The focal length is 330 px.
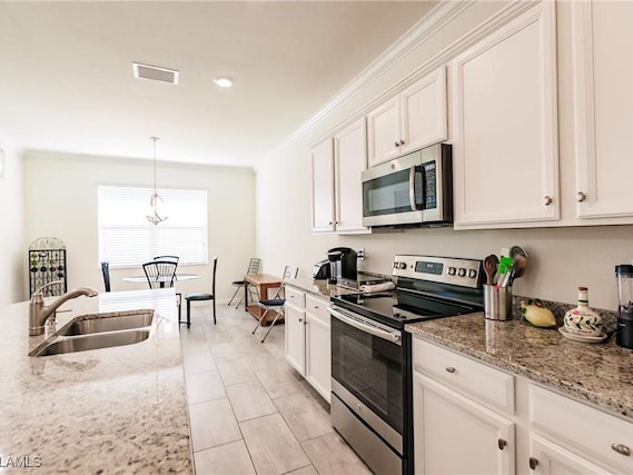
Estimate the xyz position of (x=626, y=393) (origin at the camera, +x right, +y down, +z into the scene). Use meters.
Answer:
(0.79, 0.40, 0.82)

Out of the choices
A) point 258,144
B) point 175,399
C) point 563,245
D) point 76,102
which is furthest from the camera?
point 258,144

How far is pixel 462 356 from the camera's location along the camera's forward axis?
4.06 ft

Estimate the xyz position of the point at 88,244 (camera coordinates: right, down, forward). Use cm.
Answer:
(-373, 11, 540)

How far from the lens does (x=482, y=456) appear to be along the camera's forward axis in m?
1.18

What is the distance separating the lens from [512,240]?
65.8 inches

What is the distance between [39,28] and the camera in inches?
84.7

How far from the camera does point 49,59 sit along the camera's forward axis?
8.27 ft

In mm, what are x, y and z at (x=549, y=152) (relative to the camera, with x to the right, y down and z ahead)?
(904, -329, 1261)

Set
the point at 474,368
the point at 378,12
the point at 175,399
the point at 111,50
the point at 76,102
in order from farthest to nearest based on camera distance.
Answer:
the point at 76,102, the point at 111,50, the point at 378,12, the point at 474,368, the point at 175,399

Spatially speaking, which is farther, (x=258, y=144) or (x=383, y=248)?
(x=258, y=144)

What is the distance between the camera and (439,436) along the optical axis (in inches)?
53.2

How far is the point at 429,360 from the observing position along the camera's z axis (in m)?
1.38

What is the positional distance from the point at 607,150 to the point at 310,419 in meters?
2.27

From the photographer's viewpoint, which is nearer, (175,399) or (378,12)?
(175,399)

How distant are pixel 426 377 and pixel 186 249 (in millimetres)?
5498

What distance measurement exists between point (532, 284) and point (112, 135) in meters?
4.92

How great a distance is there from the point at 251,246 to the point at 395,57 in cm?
484

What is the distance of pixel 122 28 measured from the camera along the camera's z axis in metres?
2.17

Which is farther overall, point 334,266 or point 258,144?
point 258,144

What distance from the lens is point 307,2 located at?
1936mm

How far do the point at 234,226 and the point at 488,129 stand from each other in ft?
18.0

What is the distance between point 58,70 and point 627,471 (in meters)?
3.94
